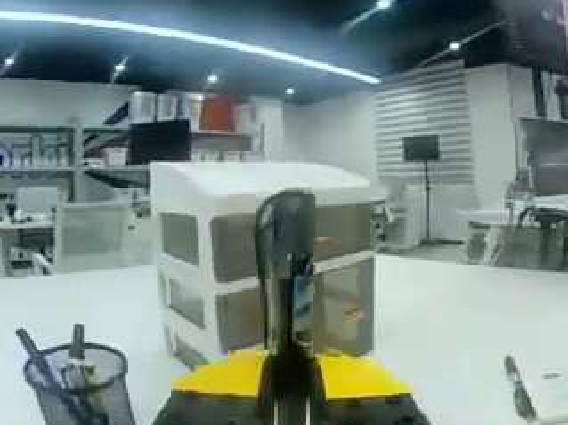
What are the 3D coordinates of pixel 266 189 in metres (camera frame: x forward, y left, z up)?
(0.353, 0.017, 0.022)

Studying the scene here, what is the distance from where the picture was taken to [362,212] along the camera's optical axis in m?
0.436

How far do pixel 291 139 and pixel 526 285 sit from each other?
5.981m

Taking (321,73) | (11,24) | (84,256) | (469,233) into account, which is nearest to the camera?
(84,256)

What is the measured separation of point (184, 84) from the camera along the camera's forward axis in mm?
5507

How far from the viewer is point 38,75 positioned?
4.115 m

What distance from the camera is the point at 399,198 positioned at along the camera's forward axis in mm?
5203

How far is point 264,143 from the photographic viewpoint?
237.92 inches

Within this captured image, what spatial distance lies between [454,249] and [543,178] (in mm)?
4044

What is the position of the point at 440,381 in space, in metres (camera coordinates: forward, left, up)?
(0.373, -0.176, -0.198)

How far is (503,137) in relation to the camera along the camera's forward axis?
4387mm

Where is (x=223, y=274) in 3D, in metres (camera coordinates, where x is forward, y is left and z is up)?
(0.321, 0.052, -0.054)

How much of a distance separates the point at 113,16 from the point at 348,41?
9.213 feet

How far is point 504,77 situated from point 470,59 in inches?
22.38

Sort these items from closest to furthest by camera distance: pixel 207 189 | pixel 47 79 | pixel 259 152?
pixel 207 189, pixel 47 79, pixel 259 152

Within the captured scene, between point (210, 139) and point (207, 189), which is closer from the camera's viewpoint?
point (207, 189)

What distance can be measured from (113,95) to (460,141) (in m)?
5.065

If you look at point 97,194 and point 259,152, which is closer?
point 97,194

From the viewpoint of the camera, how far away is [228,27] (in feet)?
12.342

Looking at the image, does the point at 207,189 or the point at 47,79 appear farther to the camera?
the point at 47,79

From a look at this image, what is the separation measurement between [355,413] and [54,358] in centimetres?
29.1

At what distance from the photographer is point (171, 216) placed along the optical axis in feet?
1.246

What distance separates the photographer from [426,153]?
4926mm
